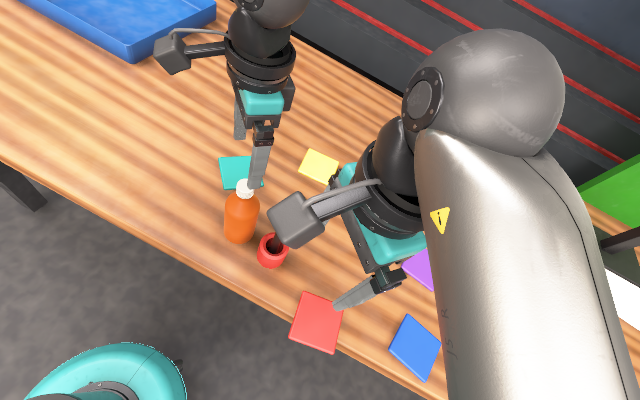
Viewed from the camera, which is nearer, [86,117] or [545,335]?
[545,335]

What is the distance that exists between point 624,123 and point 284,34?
2.521 m

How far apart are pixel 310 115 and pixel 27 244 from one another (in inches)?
47.04

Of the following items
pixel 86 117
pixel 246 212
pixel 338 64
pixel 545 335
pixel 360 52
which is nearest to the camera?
pixel 545 335

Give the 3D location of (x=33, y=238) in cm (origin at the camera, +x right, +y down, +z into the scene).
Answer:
(-111.1, 14.9, 110.6)

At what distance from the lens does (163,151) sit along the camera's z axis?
63.0 cm

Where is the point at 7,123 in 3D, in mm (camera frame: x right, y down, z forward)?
(-614, -150, 560)

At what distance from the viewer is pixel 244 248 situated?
1.874 ft

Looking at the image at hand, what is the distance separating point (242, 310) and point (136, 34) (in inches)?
40.23

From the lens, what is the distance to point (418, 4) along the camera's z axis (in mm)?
1822

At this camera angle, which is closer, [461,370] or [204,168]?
[461,370]

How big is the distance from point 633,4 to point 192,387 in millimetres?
3042

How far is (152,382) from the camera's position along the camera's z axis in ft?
2.255

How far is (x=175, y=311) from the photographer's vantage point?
112.0 centimetres

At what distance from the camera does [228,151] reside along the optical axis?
2.237ft

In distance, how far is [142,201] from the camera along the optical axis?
0.559 m

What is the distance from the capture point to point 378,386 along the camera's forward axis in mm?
1197

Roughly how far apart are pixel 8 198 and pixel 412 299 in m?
1.568

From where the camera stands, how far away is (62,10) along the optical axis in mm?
686

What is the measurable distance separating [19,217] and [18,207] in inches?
1.89

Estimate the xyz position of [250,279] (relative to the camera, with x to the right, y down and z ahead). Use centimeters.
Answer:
(-13.2, 15.1, 54.3)

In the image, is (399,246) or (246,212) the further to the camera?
(246,212)

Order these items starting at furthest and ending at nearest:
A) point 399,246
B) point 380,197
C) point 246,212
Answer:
point 246,212 → point 399,246 → point 380,197
